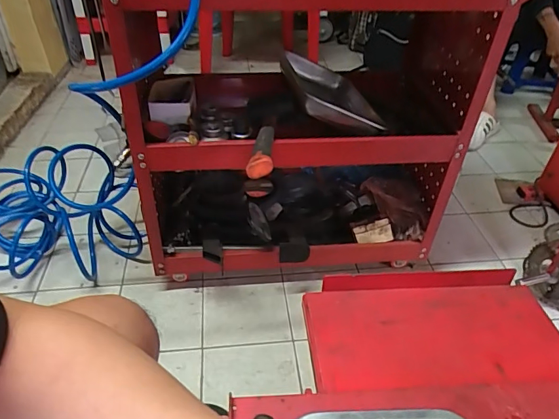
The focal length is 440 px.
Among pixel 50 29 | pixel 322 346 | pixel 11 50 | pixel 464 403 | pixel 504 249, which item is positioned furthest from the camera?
pixel 50 29

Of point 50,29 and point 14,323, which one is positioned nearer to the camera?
point 14,323

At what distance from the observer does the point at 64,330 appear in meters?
0.31

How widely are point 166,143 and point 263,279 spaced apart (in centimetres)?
46.4

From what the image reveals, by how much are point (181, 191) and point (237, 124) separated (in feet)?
0.98

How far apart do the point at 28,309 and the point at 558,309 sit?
3.713ft

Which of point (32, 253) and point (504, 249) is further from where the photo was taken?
point (504, 249)

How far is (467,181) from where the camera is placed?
1.46m

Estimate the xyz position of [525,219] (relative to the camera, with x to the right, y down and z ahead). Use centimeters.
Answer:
(73.1, 3.0, 129.9)

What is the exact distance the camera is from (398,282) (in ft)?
2.22

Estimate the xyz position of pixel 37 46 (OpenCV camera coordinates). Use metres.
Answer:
(-1.009, -0.679, 1.824)

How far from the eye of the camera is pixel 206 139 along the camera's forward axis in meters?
0.84

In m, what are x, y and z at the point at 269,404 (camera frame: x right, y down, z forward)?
(-0.012, 0.232, 0.520)

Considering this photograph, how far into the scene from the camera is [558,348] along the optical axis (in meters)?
0.61

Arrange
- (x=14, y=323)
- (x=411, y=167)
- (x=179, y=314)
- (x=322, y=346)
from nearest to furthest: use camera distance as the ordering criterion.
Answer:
(x=14, y=323)
(x=322, y=346)
(x=179, y=314)
(x=411, y=167)

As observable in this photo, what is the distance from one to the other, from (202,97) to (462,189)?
0.87m

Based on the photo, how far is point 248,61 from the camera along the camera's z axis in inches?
92.75

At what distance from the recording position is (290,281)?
1123mm

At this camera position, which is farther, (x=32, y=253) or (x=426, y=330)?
(x=32, y=253)

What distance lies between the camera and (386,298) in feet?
2.19

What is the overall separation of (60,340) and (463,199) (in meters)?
1.30

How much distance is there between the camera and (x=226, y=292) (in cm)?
107.0

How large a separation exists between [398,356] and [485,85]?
0.54 m
